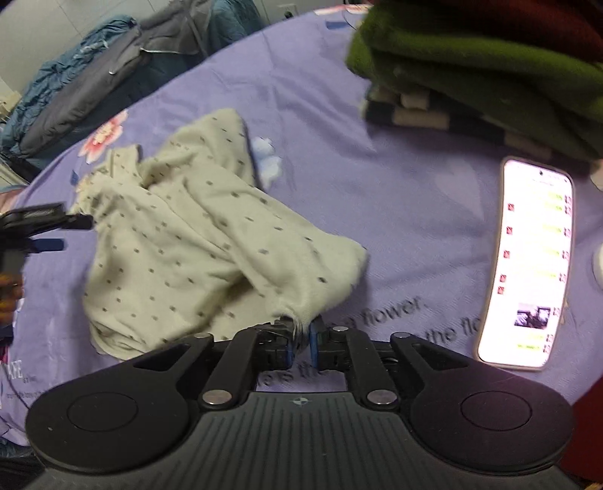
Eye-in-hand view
Of the two, point <150, 182> and the dotted cream garment at <195, 241>, the farther is point <150, 182>.
Judging by eye, point <503, 295> is 7 in from the camera.
The Euclidean distance from point <150, 182> to point <335, 26> measures 15 in.
Measured from the camera, point <443, 148> is 9 in away.
The camera's distance to point <335, 26> comes out to 14 in.
Between point <508, 187> and the dotted cream garment at <195, 241>, the distance is 10 in.
